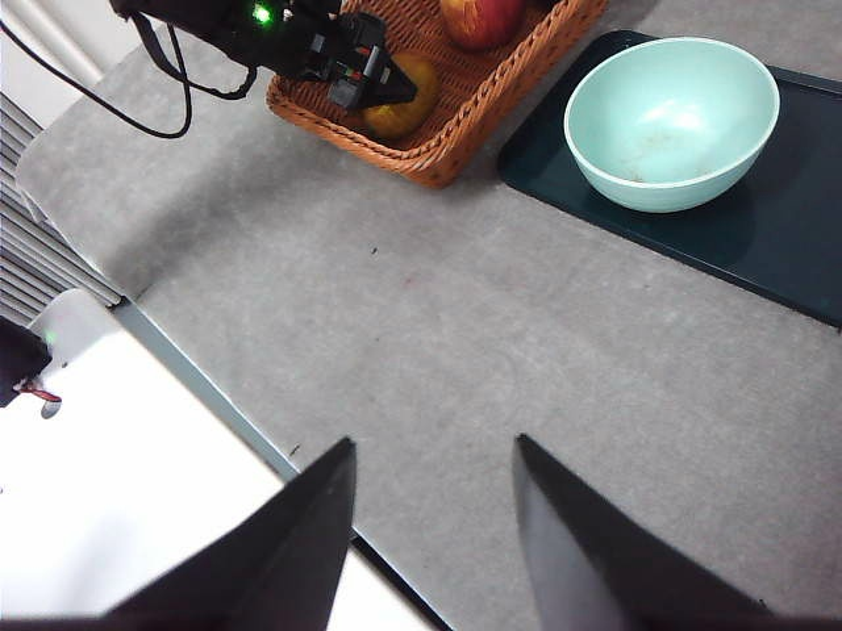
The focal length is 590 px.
### What's the forward offset of the wicker basket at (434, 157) from the fingertips along the tool axis? (Unit: centimeters)
30

### How much up or down, in tool terms, separates the jaws' aim from the bowl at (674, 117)? (Unit: centimeters) Use signs: + is down.
-5

### Find: distance between gripper tips and the tray at (767, 237). (Unit: centimeters)
32

